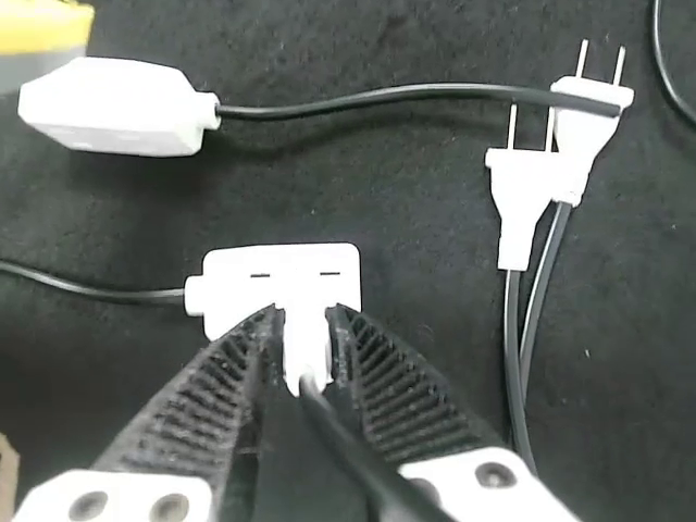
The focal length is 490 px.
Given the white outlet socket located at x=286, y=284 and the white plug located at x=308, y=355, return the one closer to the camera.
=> the white plug
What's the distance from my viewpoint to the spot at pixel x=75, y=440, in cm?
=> ~16.9 centimeters
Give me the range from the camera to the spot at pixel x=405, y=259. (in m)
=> ~0.167 meters
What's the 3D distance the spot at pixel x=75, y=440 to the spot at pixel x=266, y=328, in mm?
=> ~98 millimeters
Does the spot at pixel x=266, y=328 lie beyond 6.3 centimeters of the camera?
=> yes
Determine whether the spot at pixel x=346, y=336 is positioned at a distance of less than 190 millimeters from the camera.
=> yes
